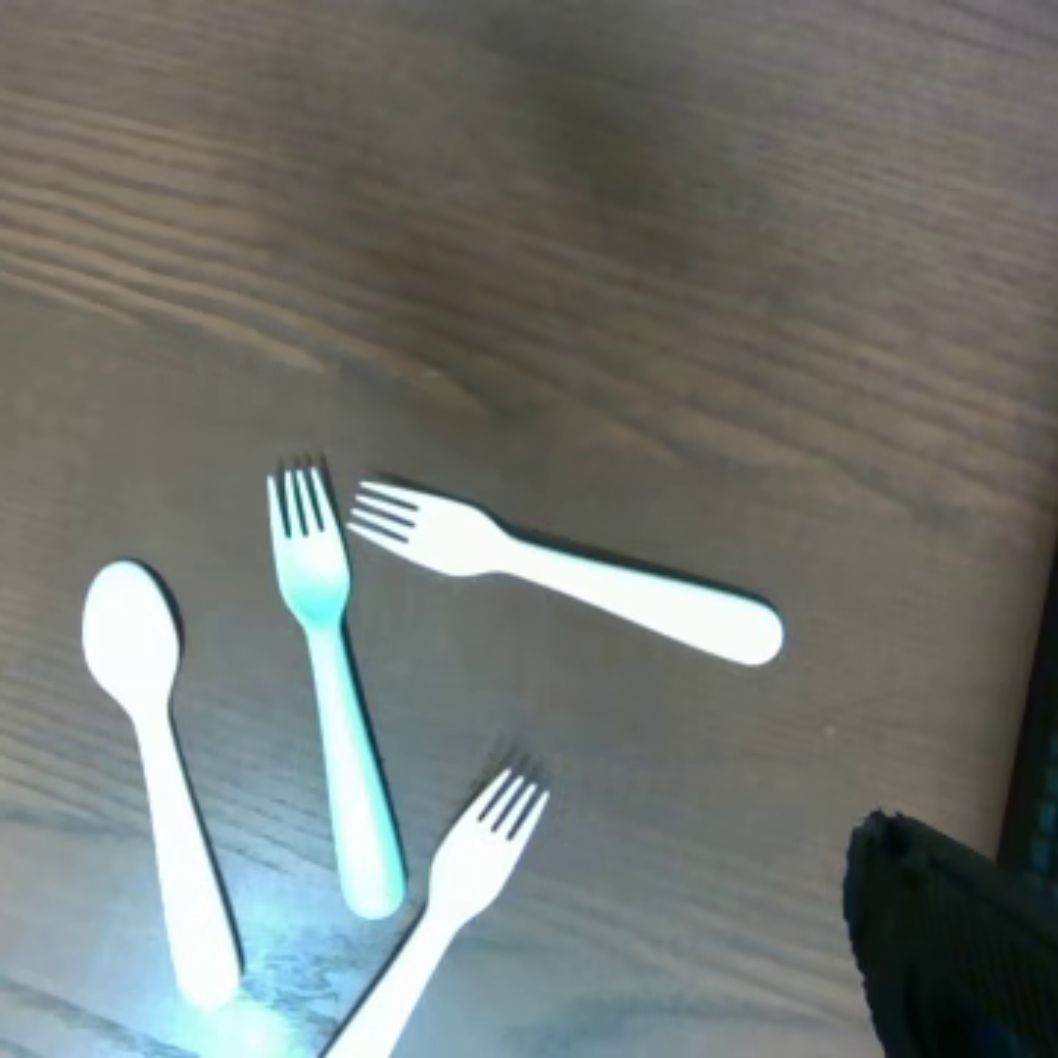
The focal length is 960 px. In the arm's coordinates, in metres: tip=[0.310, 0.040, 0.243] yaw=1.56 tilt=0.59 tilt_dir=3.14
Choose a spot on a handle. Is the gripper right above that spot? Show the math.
Handle: pixel (371, 868)
Going straight down, the gripper lands at: (389, 715)
Gap right in the picture ≈ -0.005 m
Gap up in the picture ≈ -0.053 m
Picture right, in the arm's axes = (cos(yaw), sin(yaw)) = (cos(1.56), sin(1.56)) = (0.011, 1.000)
Picture up, in the arm's axes = (-sin(yaw), cos(yaw)) = (-1.000, 0.011)
Move = gap right × picture right + gap up × picture up = -0.005 × (0.011, 1.000) + (-0.053) × (-1.000, 0.011) = (0.053, -0.006) m
New position = tip + move = (0.310, 0.040) + (0.053, -0.006) = (0.363, 0.034) m
Distance to move = √(0.053² + (-0.006)²) = 0.053 m
Lined up (within 0.02 m)? 0.053 ≥ 0.02, so no
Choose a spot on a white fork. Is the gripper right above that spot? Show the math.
White fork: pixel (445, 533)
Going straight down, the gripper lands at: (389, 715)
Gap right in the picture ≈ 0.020 m
Gap up in the picture ≈ 0.066 m
Picture right, in the arm's axes = (cos(yaw), sin(yaw)) = (cos(1.56), sin(1.56)) = (0.011, 1.000)
Picture up, in the arm's axes = (-sin(yaw), cos(yaw)) = (-1.000, 0.011)
Move = gap right × picture right + gap up × picture up = 0.020 × (0.011, 1.000) + 0.066 × (-1.000, 0.011) = (-0.066, 0.021) m
New position = tip + move = (0.310, 0.040) + (-0.066, 0.021) = (0.244, 0.061) m
Distance to move = √((-0.066)² + 0.021²) = 0.069 m
Lined up (within 0.02 m)? 0.069 ≥ 0.02, so no
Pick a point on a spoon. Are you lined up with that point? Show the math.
Spoon: pixel (130, 633)
Going straight down, the gripper lands at: (389, 715)
Gap right in the picture ≈ -0.094 m
Gap up in the picture ≈ 0.028 m
Picture right, in the arm's axes = (cos(yaw), sin(yaw)) = (cos(1.56), sin(1.56)) = (0.011, 1.000)
Picture up, in the arm's axes = (-sin(yaw), cos(yaw)) = (-1.000, 0.011)
Move = gap right × picture right + gap up × picture up = -0.094 × (0.011, 1.000) + 0.028 × (-1.000, 0.011) = (-0.029, -0.094) m
New position = tip + move = (0.310, 0.040) + (-0.029, -0.094) = (0.281, -0.054) m
Distance to move = √((-0.029)² + (-0.094)²) = 0.098 m
Lined up (within 0.02 m)? 0.098 ≥ 0.02, so no
